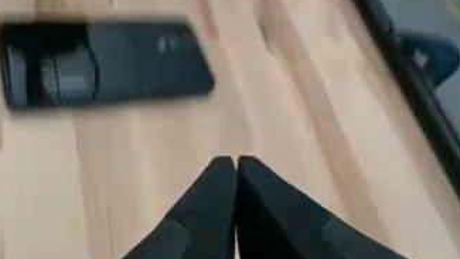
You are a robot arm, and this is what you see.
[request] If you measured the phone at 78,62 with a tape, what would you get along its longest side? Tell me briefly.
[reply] About 15.3 cm, I think.
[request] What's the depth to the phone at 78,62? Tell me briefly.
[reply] 32.9 cm.
